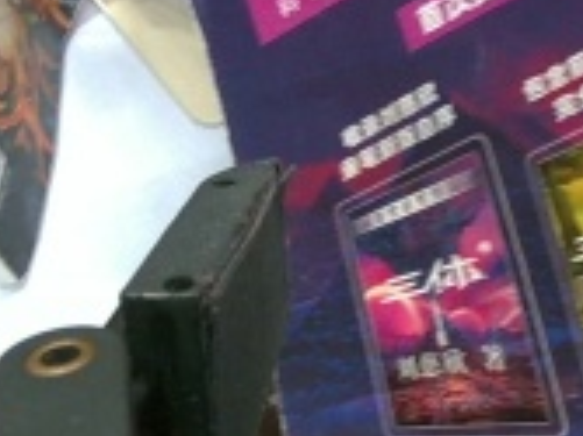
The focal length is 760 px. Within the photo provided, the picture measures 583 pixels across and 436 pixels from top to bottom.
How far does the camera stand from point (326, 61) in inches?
7.29

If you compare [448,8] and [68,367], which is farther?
[448,8]

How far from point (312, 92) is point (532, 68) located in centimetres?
5.8

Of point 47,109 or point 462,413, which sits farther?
point 47,109

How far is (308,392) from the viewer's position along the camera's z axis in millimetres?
198

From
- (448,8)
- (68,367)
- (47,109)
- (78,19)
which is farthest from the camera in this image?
(78,19)

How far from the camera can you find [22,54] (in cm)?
27.4

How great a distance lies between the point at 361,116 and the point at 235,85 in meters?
0.04

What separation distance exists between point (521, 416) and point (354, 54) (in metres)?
0.09

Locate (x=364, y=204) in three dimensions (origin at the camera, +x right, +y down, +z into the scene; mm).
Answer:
(19, -4, 187)

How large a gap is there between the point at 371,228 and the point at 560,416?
62 millimetres

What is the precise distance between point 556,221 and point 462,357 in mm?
40

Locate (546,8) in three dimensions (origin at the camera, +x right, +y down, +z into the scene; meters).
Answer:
(0.052, -0.043, 0.148)

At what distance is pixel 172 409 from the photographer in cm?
7.6

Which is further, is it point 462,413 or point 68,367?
point 462,413

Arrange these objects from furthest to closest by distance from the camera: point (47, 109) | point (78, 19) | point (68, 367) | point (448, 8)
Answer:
1. point (78, 19)
2. point (47, 109)
3. point (448, 8)
4. point (68, 367)

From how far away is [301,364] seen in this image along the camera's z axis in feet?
0.65

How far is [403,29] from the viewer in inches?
6.68

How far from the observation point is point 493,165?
165 mm

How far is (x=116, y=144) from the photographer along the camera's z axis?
0.29m

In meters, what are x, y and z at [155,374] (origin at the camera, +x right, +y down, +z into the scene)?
(-0.012, 0.015, 0.075)

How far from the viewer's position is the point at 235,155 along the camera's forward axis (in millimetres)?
209

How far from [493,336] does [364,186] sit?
47 mm
